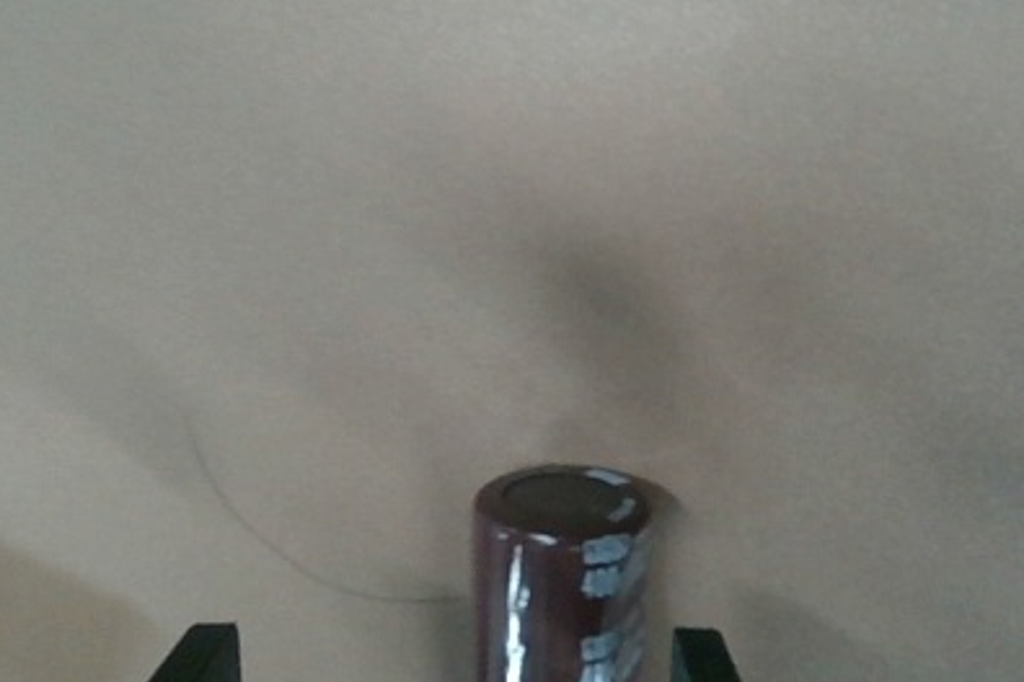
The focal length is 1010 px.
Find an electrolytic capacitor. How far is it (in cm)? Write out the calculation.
Location: (562, 533)
Opposite edges: (479, 663), (640, 663)
Size in the image = 640 - 479 = 161 px
Physical size ~ 2.6 cm
Depth = focal length * physical size / size in the image = 1010 * 2.6 / 161 = 16.3 cm
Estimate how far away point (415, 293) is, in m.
0.18
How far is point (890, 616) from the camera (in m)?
0.17
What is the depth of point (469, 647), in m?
0.20
